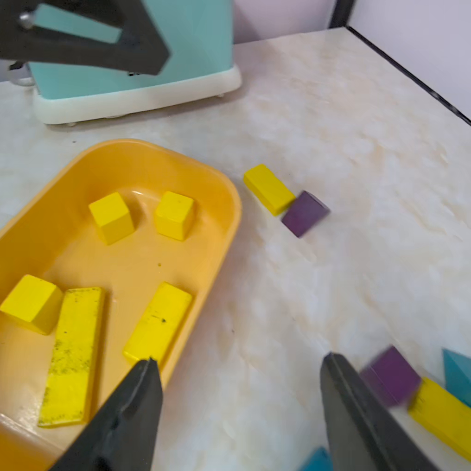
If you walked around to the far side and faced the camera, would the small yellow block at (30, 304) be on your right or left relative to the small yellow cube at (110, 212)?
right

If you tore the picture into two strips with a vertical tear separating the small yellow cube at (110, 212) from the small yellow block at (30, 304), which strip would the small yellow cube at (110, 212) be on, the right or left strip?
right

